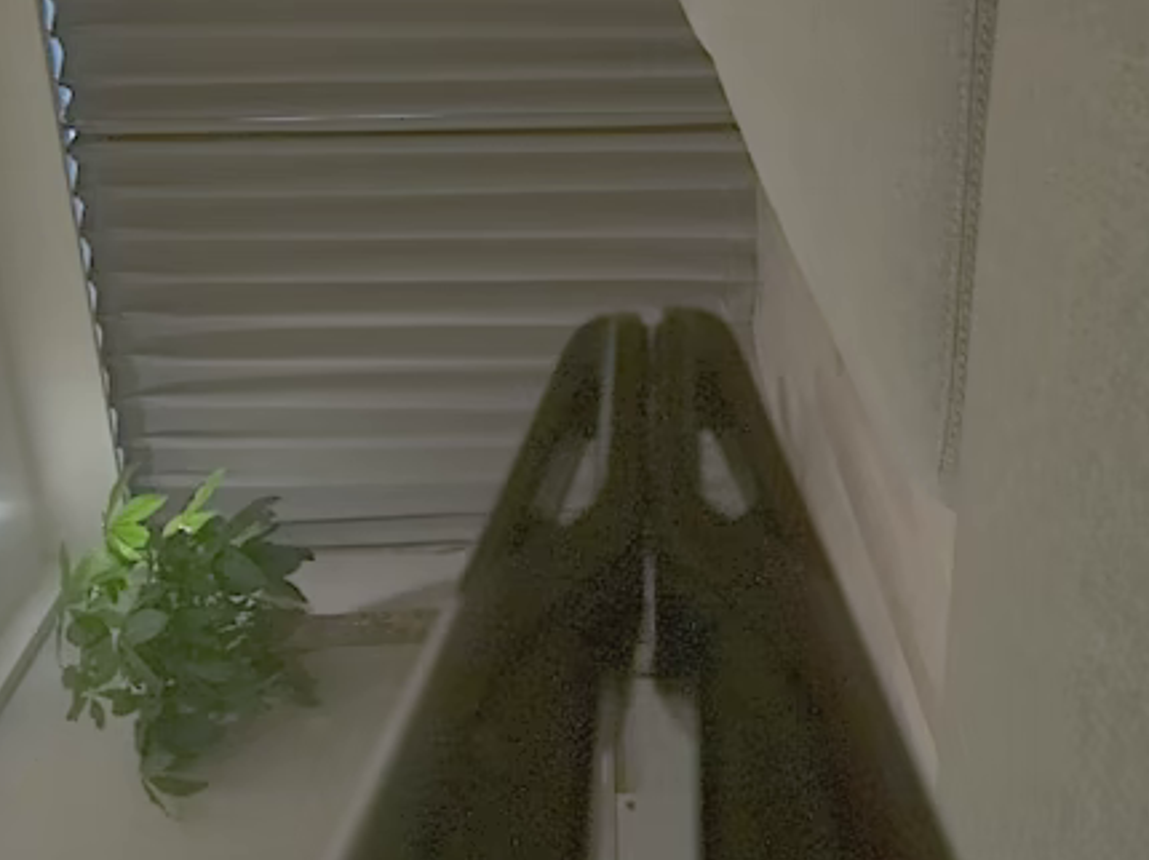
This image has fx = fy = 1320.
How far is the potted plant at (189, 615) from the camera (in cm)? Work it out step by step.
Physical size ≈ 72.5 cm
Edges: (72, 706), (284, 543)
Size in pixels = √((284 − 72)² + (706 − 543)²) = 267 px
Distance = focal length × physical size ÷ size in pixels = 1320 × 72.5 ÷ 267 = 358.4 cm
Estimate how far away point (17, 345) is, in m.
4.00
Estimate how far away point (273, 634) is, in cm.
359.8
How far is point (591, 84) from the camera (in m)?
3.74
